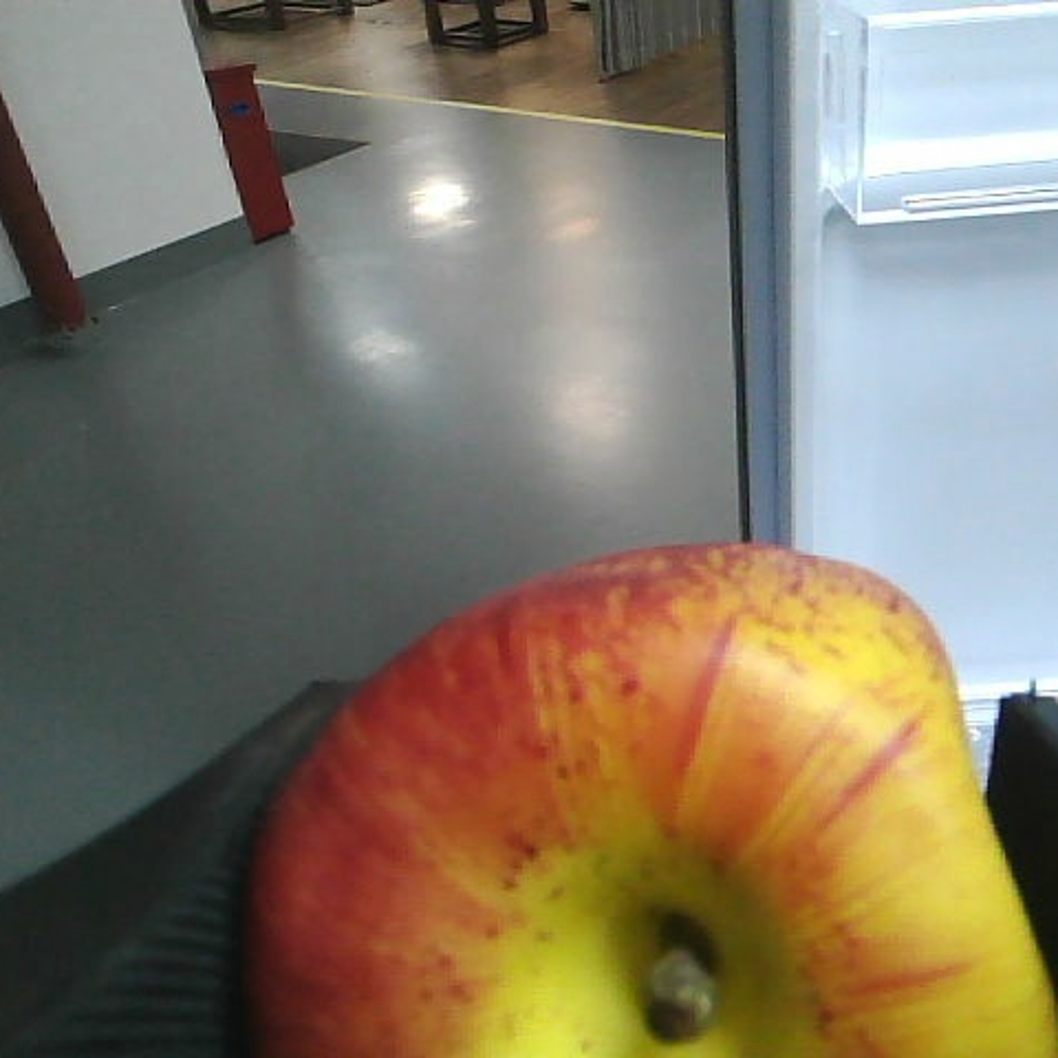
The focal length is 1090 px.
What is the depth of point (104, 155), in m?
3.198
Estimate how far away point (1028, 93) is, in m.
0.532
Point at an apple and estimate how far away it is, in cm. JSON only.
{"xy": [657, 805], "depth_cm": 8.1}
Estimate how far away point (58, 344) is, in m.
3.160
